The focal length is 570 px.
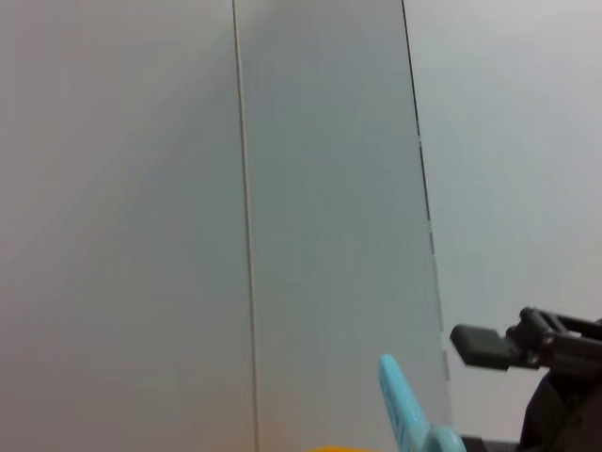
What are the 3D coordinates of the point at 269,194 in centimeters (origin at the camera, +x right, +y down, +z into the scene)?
(-2.9, -3.9, 65.5)

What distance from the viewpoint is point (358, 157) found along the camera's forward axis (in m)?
0.810

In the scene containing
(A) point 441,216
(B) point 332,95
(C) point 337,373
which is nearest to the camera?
(C) point 337,373

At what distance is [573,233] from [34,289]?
677mm

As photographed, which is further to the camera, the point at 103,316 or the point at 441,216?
the point at 441,216

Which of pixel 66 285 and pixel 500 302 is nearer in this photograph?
pixel 66 285

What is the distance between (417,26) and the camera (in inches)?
38.65

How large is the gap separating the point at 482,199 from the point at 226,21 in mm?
464

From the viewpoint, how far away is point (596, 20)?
80.0cm

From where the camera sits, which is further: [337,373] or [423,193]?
[423,193]

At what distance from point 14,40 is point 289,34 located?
368mm

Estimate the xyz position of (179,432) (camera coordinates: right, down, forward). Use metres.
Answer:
(-0.102, 0.181, 0.510)

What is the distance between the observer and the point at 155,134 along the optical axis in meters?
0.552

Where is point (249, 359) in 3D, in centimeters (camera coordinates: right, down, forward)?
(-4.6, 13.4, 58.7)

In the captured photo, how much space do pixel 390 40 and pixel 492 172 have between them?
27.5 cm

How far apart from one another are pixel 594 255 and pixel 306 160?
40.6cm

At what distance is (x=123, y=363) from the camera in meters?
0.482

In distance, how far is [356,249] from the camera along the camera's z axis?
2.505 feet

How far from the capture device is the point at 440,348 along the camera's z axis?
88.3 cm

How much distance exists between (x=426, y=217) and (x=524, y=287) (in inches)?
7.29

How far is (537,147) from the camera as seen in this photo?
832 millimetres

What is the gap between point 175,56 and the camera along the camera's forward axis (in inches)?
23.23

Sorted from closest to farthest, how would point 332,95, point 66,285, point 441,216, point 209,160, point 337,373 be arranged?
1. point 66,285
2. point 209,160
3. point 337,373
4. point 332,95
5. point 441,216
